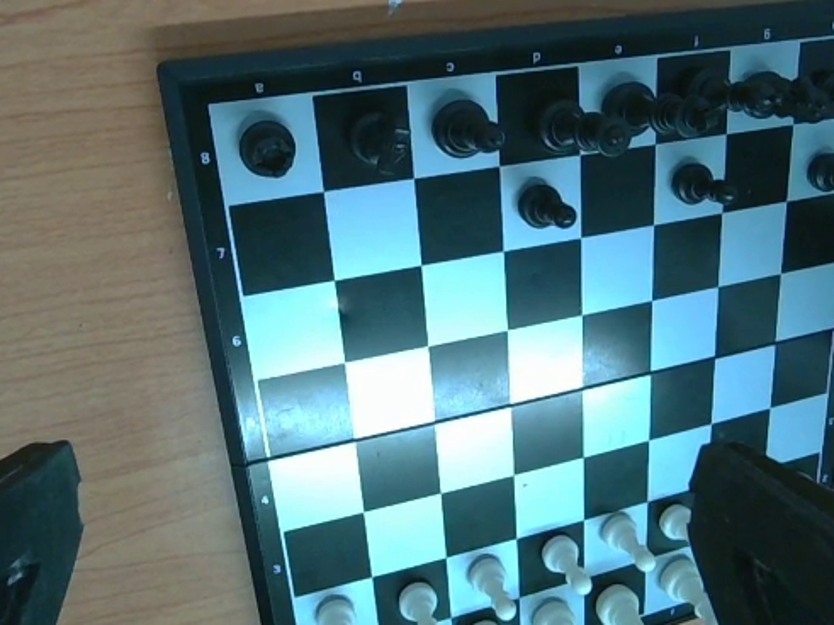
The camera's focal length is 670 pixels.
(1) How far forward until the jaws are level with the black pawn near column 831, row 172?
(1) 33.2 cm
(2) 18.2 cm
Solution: (2)
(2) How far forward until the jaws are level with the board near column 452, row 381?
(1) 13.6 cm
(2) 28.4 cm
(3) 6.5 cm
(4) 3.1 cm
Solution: (1)
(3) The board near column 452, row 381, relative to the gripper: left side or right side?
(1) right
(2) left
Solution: (1)
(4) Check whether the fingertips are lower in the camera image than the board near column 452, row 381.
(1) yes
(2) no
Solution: (1)
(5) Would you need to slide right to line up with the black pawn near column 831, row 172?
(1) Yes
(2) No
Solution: (1)
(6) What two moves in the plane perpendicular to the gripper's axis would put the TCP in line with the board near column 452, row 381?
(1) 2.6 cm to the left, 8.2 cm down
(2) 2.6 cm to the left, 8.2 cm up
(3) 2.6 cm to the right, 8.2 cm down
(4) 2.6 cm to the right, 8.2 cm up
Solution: (3)
